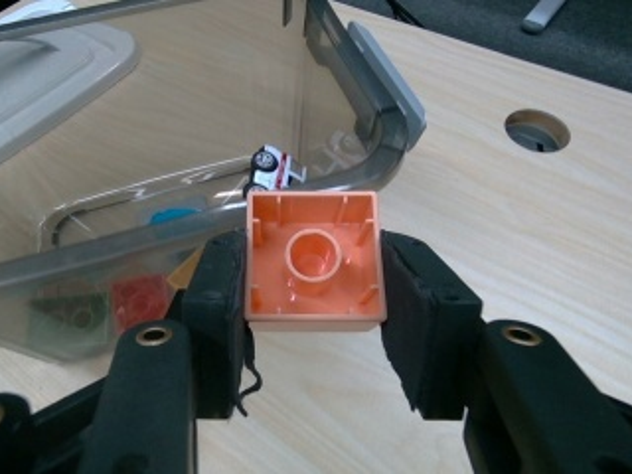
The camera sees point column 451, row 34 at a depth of 1502 mm.
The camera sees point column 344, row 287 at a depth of 99 mm.
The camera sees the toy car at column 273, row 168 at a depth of 277 mm.
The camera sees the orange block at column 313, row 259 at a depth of 104 mm.
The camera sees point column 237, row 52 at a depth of 267 mm.
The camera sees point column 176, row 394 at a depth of 54 mm.
